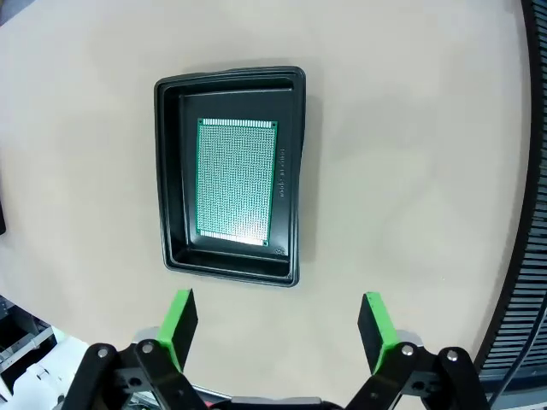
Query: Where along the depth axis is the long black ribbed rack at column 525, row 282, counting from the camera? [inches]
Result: around 8.8 in
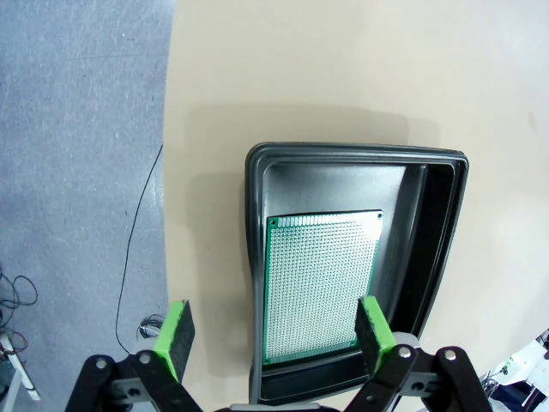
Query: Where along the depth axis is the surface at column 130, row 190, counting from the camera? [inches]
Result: around 38.5 in
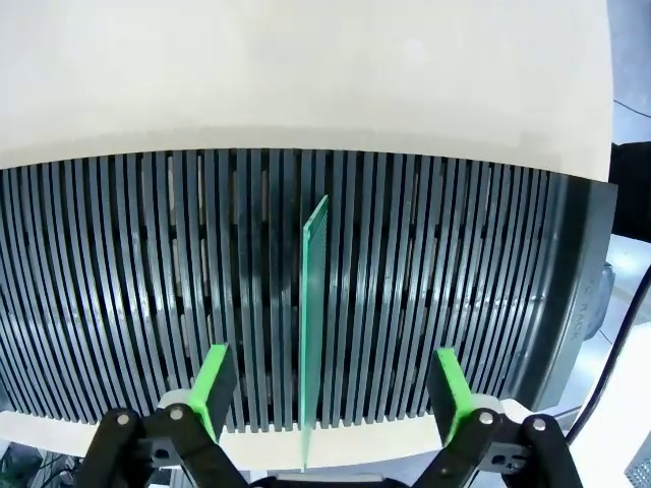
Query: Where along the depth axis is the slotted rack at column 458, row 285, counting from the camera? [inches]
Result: around 8.2 in
